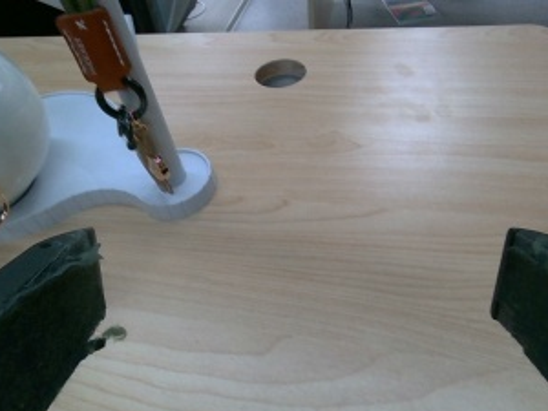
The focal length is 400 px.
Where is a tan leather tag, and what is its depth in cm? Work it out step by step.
Position in the image: (86, 28)
Edge pixels: (77, 58), (118, 38)
Apparent size = sqrt((118 - 77)^2 + (58 - 38)^2) = 46 px
Physical size ≈ 2.3 cm
Depth = focal length * physical size / apparent size = 400 * 2.3 / 46 = 20.0 cm
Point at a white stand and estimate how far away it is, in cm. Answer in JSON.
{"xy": [94, 174], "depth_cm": 30.4}
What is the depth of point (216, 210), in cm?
28.1
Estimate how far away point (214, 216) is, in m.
0.28
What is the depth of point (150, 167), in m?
0.25
